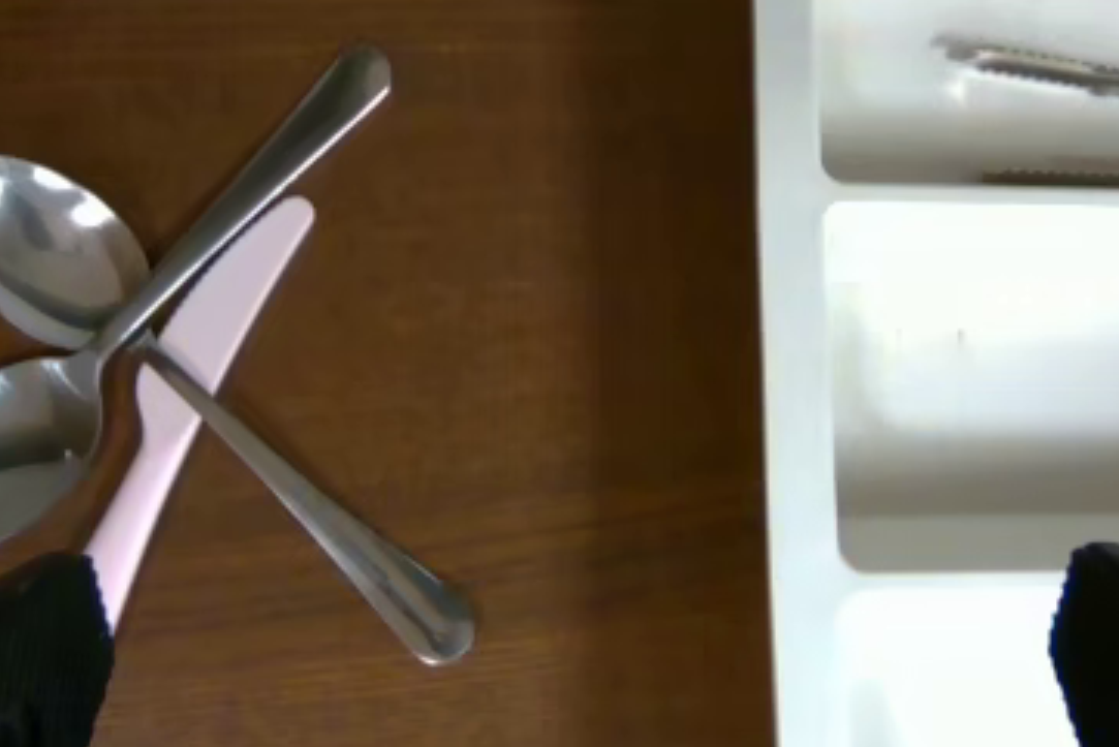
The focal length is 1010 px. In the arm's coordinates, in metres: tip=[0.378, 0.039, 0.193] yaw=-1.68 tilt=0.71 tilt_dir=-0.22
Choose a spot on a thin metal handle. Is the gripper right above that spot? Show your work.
Thin metal handle: pixel (416, 602)
Where the gripper would land: (519, 536)
Gap right in the picture ≈ -0.029 m
Gap up in the picture ≈ -0.018 m
Picture right, in the arm's axes = (cos(yaw), sin(yaw)) = (cos(-1.68), sin(-1.68)) = (-0.109, -0.994)
Picture up, in the arm's axes = (-sin(yaw), cos(yaw)) = (0.994, -0.109)
Move = gap right × picture right + gap up × picture up = -0.029 × (-0.109, -0.994) + (-0.018) × (0.994, -0.109) = (-0.015, 0.031) m
New position = tip + move = (0.378, 0.039) + (-0.015, 0.031) = (0.363, 0.070) m
Length of the move = √((-0.015)² + 0.031²) = 0.034 m
Lined up (within 0.02 m)? 0.034 ≥ 0.02, so no
